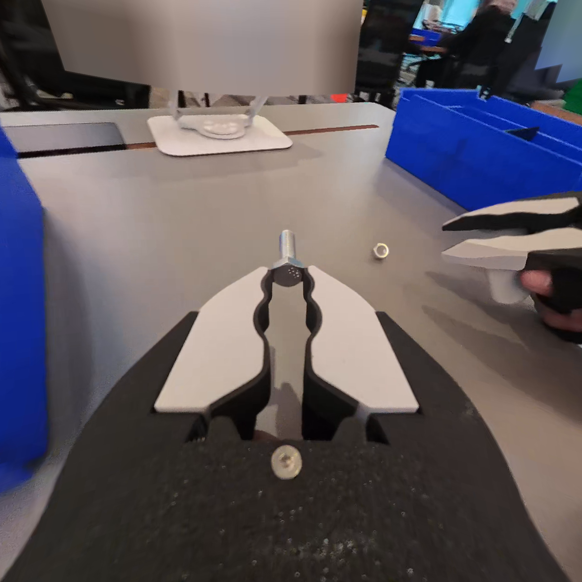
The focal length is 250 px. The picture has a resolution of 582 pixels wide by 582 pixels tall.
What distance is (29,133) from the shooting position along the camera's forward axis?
1.196 feet

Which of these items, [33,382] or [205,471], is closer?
[205,471]

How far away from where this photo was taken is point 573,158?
39.6cm

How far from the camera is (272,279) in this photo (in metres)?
0.134

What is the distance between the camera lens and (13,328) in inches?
5.34

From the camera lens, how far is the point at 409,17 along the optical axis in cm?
201.7

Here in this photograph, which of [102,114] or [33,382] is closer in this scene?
[33,382]

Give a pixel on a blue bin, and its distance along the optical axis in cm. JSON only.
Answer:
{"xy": [492, 151], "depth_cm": 32.0}

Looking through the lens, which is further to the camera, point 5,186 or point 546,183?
point 546,183

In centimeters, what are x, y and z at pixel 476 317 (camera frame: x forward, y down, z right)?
(24.3, 2.6, 17.9)

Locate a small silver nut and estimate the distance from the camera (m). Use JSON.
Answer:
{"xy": [380, 250], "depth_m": 0.287}

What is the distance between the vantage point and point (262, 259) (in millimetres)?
257

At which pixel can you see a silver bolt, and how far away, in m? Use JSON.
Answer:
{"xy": [287, 247], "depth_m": 0.144}

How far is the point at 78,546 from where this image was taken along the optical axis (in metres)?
0.040

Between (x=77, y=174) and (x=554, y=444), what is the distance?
21.14 inches

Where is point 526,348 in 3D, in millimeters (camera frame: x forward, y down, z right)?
(227, 52, 211)

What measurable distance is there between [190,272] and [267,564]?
8.82 inches

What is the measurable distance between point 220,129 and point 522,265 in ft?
1.533

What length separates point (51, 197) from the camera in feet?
0.915

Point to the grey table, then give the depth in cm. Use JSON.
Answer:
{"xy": [185, 215], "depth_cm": 28.7}
